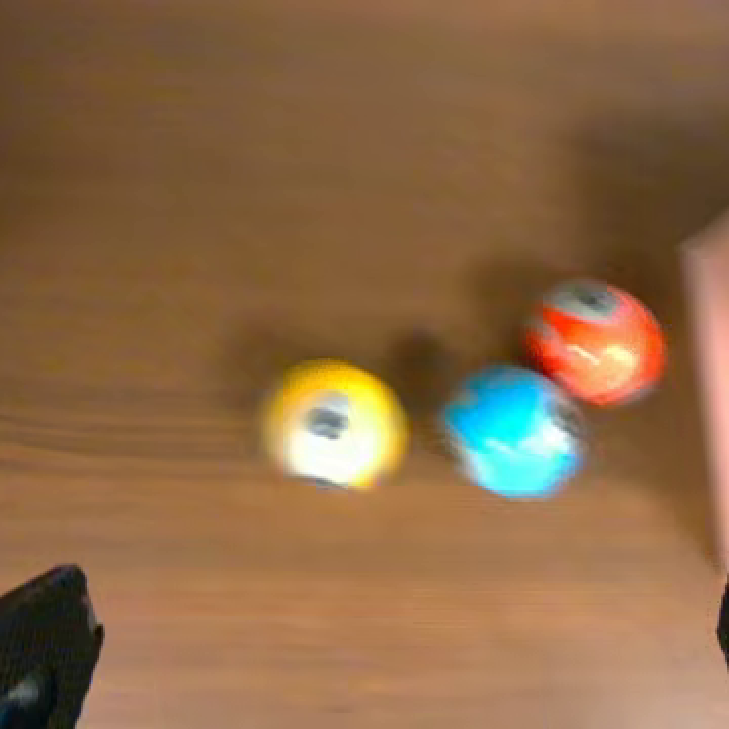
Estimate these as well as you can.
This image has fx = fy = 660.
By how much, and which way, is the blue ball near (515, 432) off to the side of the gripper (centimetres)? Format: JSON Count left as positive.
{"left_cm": -4.5}
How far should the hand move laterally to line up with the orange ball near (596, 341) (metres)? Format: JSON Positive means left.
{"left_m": -0.086}
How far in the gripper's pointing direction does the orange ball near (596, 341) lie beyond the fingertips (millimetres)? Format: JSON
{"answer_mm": 214}
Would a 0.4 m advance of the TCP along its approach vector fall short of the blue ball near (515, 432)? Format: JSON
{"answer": false}
